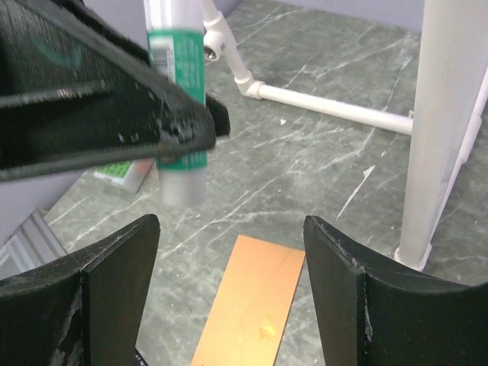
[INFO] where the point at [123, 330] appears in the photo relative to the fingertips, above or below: Below.
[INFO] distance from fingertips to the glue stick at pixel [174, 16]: 8.5 cm.
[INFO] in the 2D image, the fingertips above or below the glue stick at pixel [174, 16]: Below.
